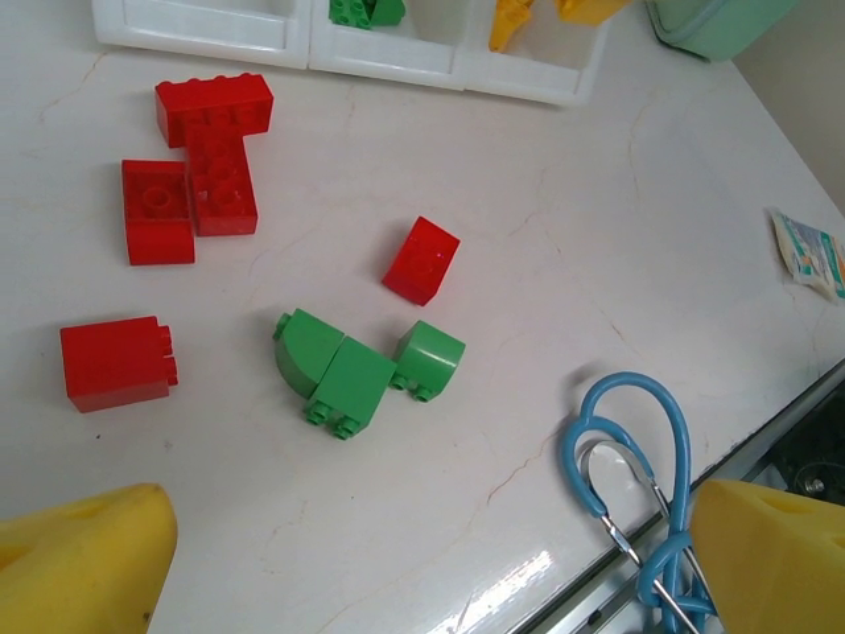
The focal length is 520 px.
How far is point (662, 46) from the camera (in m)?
0.597
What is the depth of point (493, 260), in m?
0.372
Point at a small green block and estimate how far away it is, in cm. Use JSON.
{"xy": [427, 357], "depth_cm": 29.0}
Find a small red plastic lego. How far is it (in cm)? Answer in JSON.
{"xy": [156, 211], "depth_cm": 26.9}
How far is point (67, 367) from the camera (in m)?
0.219
